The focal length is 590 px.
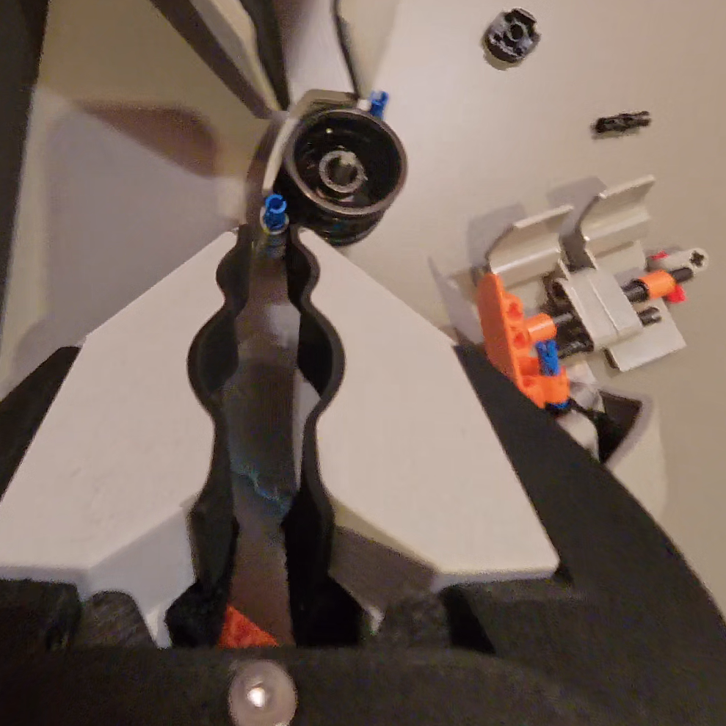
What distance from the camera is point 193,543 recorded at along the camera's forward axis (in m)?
0.071

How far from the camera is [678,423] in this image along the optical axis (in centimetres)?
20.5

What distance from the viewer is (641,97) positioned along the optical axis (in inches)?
7.93

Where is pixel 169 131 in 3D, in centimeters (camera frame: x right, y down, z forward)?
(-5.8, -6.9, 16.0)

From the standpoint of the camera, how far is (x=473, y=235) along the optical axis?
187mm

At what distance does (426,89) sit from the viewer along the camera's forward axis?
182 mm

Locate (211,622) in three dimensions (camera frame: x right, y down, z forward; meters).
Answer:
(-0.042, 0.067, 0.163)

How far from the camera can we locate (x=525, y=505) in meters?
0.077

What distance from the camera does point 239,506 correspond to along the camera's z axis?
0.553 feet

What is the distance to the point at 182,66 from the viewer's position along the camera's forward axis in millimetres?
160

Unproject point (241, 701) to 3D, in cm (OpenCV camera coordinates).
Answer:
(-1.1, 2.8, 5.3)

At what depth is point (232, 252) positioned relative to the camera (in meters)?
0.115
